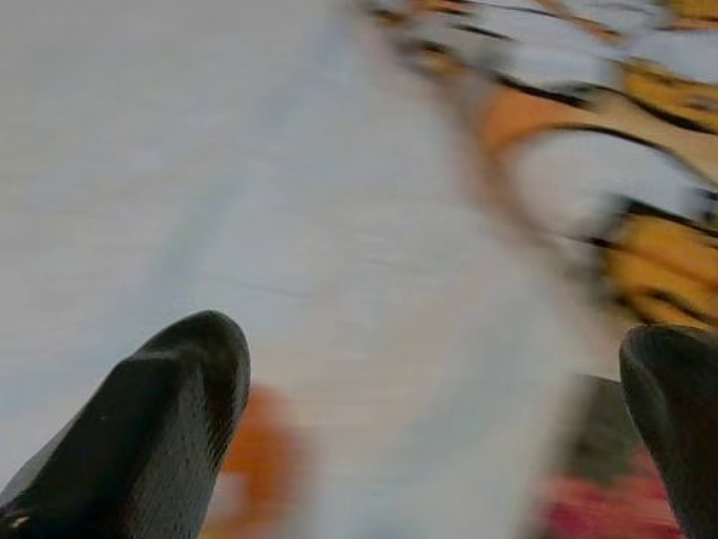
depth to the spot at pixel column 181, row 518	7.5 cm
the spot at pixel column 499, row 521 to the spot at pixel column 181, row 518 dist	17.0 cm
camera-to-spot at pixel column 632, row 98 distance	32.5 cm
the spot at pixel column 499, row 521 camera range	21.3 cm
